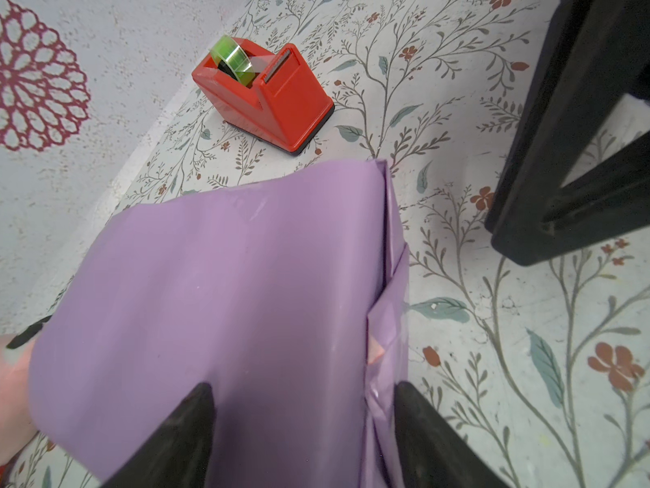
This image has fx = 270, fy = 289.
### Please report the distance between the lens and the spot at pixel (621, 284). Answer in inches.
5.0 inches

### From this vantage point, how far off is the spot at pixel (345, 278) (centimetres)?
9.6 centimetres

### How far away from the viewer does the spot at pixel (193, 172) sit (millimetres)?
333 millimetres

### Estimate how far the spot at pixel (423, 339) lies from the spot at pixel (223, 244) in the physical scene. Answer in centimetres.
11.3 centimetres

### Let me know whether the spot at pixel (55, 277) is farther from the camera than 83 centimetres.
No

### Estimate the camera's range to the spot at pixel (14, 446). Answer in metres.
0.221 metres

